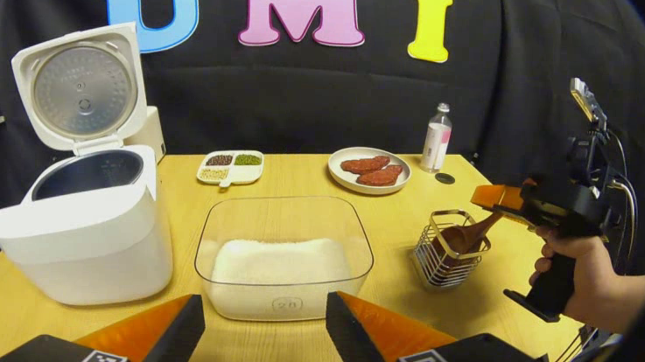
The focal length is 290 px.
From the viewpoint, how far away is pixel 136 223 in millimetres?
240

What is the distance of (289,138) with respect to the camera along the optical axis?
0.796 meters

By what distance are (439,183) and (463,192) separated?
2.70 inches

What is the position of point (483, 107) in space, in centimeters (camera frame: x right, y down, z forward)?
(58.1, -27.4, 83.5)

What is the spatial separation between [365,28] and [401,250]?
0.631m

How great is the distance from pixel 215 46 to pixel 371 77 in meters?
0.437

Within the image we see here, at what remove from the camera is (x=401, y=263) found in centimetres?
42.5

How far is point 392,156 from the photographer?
2.349ft

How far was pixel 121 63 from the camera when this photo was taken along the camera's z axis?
0.334m

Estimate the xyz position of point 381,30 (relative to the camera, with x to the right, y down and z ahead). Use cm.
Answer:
(18.7, -46.4, 66.3)

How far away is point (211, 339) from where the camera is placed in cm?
27.8

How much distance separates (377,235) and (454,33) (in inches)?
28.69

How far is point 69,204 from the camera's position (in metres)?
0.203

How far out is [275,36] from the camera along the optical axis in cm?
64.2

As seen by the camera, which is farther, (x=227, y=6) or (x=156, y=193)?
(x=227, y=6)

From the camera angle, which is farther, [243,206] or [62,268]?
[243,206]

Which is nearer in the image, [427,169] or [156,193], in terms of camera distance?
[156,193]

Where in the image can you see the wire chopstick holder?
(444, 253)

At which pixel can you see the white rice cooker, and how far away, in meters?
(84, 227), 0.192 meters
